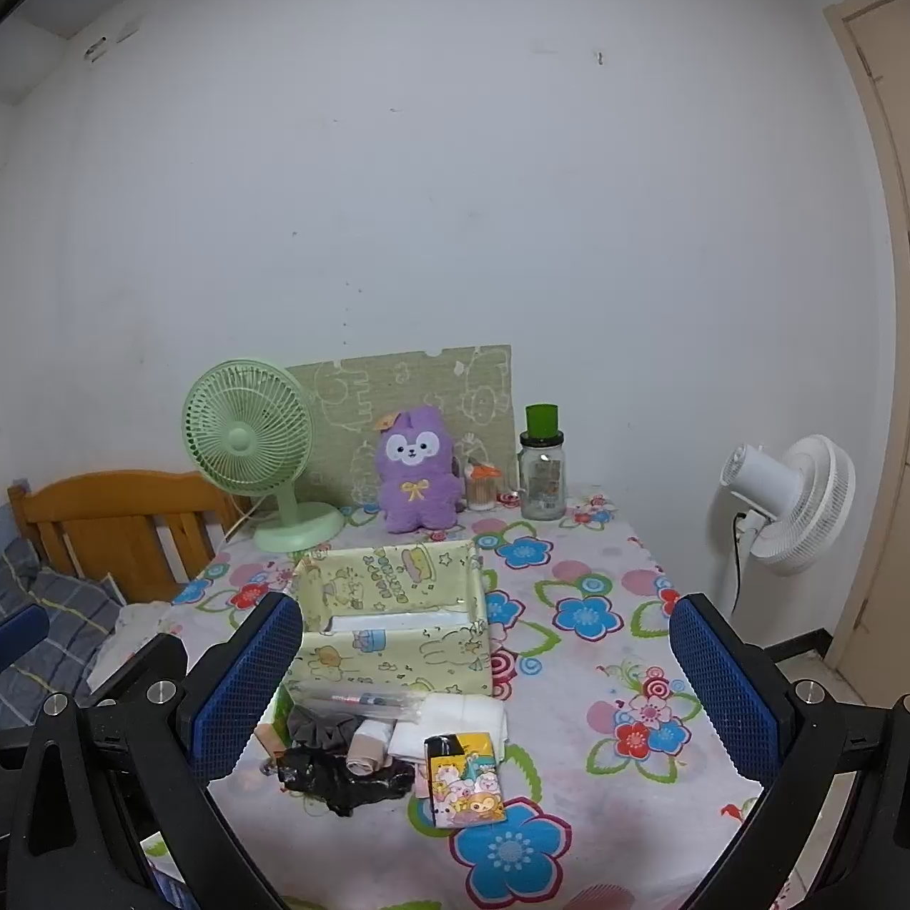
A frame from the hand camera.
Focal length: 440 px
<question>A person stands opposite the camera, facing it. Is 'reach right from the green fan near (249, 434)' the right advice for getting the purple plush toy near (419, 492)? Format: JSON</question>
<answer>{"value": "no"}</answer>
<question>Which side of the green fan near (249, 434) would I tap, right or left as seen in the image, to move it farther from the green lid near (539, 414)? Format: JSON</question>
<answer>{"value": "right"}</answer>
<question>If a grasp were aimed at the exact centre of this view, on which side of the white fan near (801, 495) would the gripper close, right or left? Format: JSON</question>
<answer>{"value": "left"}</answer>
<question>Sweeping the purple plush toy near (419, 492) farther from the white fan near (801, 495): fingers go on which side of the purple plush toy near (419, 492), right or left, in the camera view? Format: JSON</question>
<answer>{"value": "right"}</answer>
